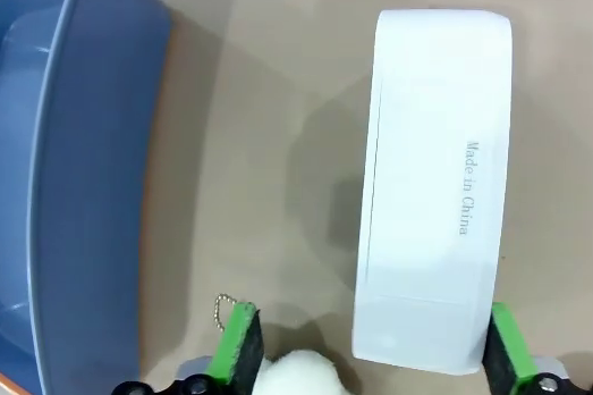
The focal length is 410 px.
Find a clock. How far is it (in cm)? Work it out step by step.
Position in the image: (437, 178)
Edges: (364, 184), (504, 196)
Size in pixels = sqrt((504 - 364)^2 + (196 - 184)^2) = 141 px
Actual size: about 4.6 cm
Depth = focal length * actual size / size in pixels = 410 * 4.6 / 141 = 13.4 cm
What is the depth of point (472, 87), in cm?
12.5
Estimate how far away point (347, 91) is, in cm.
20.1
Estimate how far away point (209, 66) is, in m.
0.210
